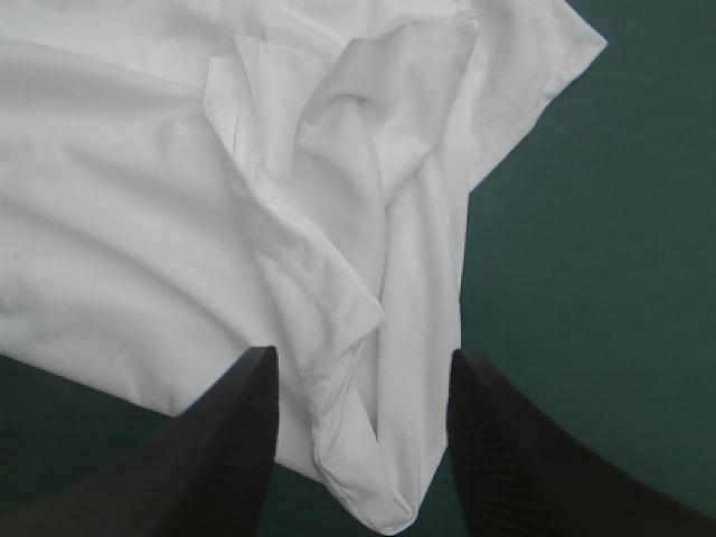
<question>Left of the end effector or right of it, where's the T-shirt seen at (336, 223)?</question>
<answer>left</answer>
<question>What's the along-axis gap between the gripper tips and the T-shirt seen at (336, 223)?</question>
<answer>roughly 19.1cm</answer>
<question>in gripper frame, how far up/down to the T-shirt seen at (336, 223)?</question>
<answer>down 2.6cm</answer>
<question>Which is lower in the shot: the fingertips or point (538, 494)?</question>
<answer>point (538, 494)</answer>
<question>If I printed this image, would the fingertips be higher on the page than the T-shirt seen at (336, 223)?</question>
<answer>no</answer>
